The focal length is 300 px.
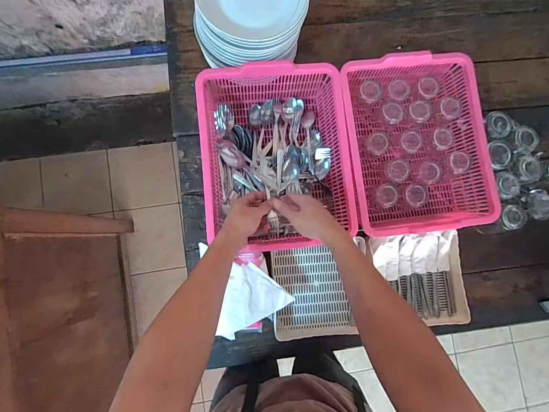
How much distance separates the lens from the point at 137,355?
336 millimetres

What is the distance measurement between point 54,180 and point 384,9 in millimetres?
1449

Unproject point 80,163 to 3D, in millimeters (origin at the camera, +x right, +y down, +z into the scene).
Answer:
(-888, -196, 1355)

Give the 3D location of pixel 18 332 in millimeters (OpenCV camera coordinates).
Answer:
(-575, 284, 663)

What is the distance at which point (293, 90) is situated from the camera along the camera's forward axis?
2.334ft

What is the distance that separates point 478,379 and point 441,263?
108.9 centimetres

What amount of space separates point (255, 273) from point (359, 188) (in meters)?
0.282

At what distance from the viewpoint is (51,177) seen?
1.327 m

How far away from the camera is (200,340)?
39.0 centimetres

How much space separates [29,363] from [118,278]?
1.454 feet

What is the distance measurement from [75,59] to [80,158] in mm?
415

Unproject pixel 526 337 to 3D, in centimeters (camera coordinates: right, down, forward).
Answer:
(116.9, 61.1, 137.3)

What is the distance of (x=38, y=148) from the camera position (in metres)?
1.410

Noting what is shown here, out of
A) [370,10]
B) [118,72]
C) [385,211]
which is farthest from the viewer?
[118,72]

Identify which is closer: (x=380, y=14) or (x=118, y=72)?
(x=380, y=14)

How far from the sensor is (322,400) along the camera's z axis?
1.739 feet

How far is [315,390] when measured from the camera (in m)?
0.542

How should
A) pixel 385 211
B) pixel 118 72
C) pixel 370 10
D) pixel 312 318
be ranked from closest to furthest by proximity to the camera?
pixel 312 318 → pixel 385 211 → pixel 370 10 → pixel 118 72

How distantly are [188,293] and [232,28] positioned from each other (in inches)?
20.72

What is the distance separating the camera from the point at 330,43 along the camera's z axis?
765mm

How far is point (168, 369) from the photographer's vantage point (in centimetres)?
33.8

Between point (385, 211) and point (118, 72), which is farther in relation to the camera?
point (118, 72)

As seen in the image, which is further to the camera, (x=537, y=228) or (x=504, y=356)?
(x=504, y=356)
